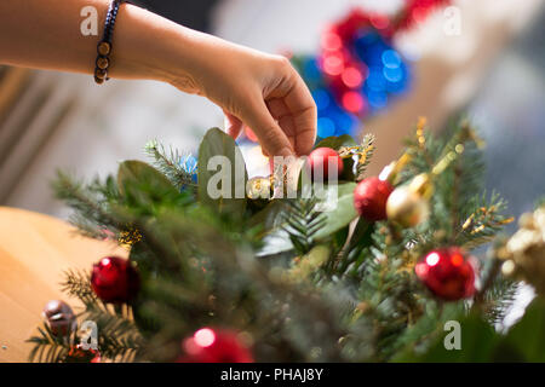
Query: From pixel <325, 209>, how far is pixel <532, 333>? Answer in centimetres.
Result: ~16.9 cm
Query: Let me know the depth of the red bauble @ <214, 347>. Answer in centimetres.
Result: ~35.5 cm
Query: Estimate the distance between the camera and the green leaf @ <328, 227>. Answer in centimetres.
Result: ~44.2 cm
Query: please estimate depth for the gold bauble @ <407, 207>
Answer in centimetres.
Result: ~39.7 cm
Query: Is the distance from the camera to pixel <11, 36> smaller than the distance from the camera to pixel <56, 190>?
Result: no
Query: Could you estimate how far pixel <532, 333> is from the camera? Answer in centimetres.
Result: ~35.7 cm
